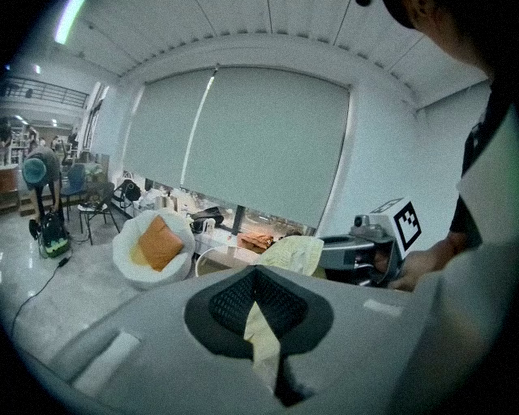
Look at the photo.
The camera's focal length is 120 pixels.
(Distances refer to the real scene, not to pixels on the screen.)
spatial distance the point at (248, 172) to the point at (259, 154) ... 0.23 meters
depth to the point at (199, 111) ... 1.24 meters
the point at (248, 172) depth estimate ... 1.29 meters
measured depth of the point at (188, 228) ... 1.17 meters
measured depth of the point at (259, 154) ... 1.24 meters
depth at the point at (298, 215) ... 1.29 meters
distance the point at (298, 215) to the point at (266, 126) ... 1.02 meters
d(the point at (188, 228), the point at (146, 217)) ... 0.54 meters
